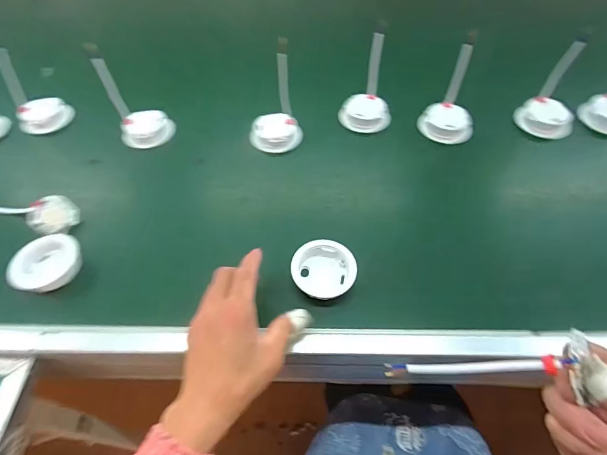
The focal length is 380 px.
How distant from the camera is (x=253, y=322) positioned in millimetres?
338

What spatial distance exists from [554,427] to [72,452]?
62.7 cm

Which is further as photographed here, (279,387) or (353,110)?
(279,387)

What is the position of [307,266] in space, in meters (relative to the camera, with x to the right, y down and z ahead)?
(0.005, 0.046, 0.454)

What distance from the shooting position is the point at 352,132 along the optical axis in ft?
1.921

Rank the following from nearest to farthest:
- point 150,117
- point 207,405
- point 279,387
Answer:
point 207,405 < point 150,117 < point 279,387

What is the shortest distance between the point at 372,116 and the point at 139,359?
496 millimetres

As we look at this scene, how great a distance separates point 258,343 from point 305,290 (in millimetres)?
106

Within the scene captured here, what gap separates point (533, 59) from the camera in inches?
21.18

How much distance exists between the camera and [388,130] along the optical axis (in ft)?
1.934

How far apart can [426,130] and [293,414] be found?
0.799 metres

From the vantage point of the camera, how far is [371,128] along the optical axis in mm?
585

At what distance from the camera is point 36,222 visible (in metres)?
0.478

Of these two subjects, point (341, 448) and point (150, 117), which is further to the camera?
point (150, 117)

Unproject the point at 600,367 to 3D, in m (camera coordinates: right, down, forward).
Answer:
(0.193, 0.091, 0.247)

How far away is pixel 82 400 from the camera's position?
2.149 feet

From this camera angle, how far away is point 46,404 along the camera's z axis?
0.476 m

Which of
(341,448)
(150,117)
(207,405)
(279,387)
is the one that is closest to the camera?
(207,405)

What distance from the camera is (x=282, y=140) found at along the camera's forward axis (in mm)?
564

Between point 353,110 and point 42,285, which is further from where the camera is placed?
point 353,110

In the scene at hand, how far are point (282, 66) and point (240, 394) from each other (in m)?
0.407

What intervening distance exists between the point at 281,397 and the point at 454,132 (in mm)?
802

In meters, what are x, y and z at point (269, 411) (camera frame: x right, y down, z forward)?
(-0.089, 0.488, 1.006)
